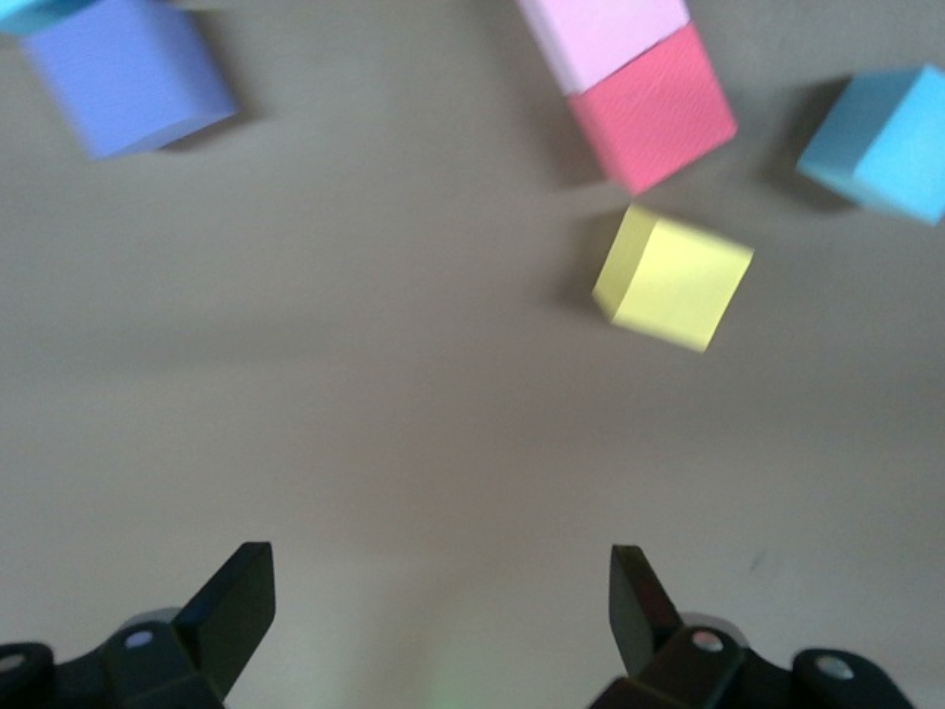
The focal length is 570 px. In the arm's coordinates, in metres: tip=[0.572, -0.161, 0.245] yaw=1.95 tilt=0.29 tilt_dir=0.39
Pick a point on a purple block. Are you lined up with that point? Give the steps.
Purple block: pixel (126, 67)
Where the gripper would land: (459, 314)
Error right in the picture ≈ -0.165 m
Error up in the picture ≈ 0.154 m
Picture right, in the arm's axes = (cos(yaw), sin(yaw)) = (cos(1.95), sin(1.95)) = (-0.370, 0.929)
Picture up, in the arm's axes = (-sin(yaw), cos(yaw)) = (-0.929, -0.370)
Move = error right × picture right + error up × picture up = -0.165 × (-0.370, 0.929) + 0.154 × (-0.929, -0.370) = (-0.082, -0.210) m
New position = tip + move = (0.572, -0.161) + (-0.082, -0.210) = (0.490, -0.371) m
Length of the move = √((-0.082)² + (-0.210)²) = 0.225 m
Lined up (within 0.02 m)? 0.225 ≥ 0.02, so no
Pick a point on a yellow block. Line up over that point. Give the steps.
Yellow block: pixel (671, 276)
Where the gripper would land: (459, 314)
Error right in the picture ≈ 0.124 m
Error up in the picture ≈ 0.039 m
Picture right, in the arm's axes = (cos(yaw), sin(yaw)) = (cos(1.95), sin(1.95)) = (-0.370, 0.929)
Picture up, in the arm's axes = (-sin(yaw), cos(yaw)) = (-0.929, -0.370)
Move = error right × picture right + error up × picture up = 0.124 × (-0.370, 0.929) + 0.039 × (-0.929, -0.370) = (-0.082, 0.101) m
New position = tip + move = (0.572, -0.161) + (-0.082, 0.101) = (0.490, -0.060) m
Length of the move = √((-0.082)² + 0.101²) = 0.130 m
Lined up before moving (within 0.02 m)? 0.130 ≥ 0.02, so no
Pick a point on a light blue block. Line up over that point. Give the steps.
Light blue block: pixel (877, 148)
Where the gripper would land: (459, 314)
Error right in the picture ≈ 0.228 m
Error up in the picture ≈ 0.107 m
Picture right, in the arm's axes = (cos(yaw), sin(yaw)) = (cos(1.95), sin(1.95)) = (-0.370, 0.929)
Picture up, in the arm's axes = (-sin(yaw), cos(yaw)) = (-0.929, -0.370)
Move = error right × picture right + error up × picture up = 0.228 × (-0.370, 0.929) + 0.107 × (-0.929, -0.370) = (-0.184, 0.172) m
New position = tip + move = (0.572, -0.161) + (-0.184, 0.172) = (0.388, 0.011) m
Length of the move = √((-0.184)² + 0.172²) = 0.252 m
Lined up before moving (within 0.02 m)? 0.252 ≥ 0.02, so no
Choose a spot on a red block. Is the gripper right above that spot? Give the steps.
Red block: pixel (657, 114)
Where the gripper would land: (459, 314)
Error right in the picture ≈ 0.107 m
Error up in the picture ≈ 0.126 m
Picture right, in the arm's axes = (cos(yaw), sin(yaw)) = (cos(1.95), sin(1.95)) = (-0.370, 0.929)
Picture up, in the arm's axes = (-sin(yaw), cos(yaw)) = (-0.929, -0.370)
Move = error right × picture right + error up × picture up = 0.107 × (-0.370, 0.929) + 0.126 × (-0.929, -0.370) = (-0.157, 0.053) m
New position = tip + move = (0.572, -0.161) + (-0.157, 0.053) = (0.415, -0.108) m
Length of the move = √((-0.157)² + 0.053²) = 0.166 m
Lined up (within 0.02 m)? 0.166 ≥ 0.02, so no
